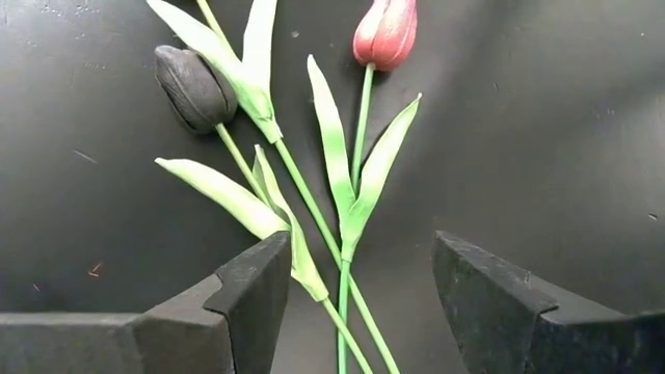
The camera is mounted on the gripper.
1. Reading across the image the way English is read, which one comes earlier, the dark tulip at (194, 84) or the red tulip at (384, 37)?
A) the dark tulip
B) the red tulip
A
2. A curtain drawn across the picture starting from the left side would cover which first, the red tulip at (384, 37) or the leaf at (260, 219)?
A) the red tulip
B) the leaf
B
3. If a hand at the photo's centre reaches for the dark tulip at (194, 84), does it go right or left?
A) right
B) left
B
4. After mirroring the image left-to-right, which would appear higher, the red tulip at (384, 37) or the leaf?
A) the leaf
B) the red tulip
B
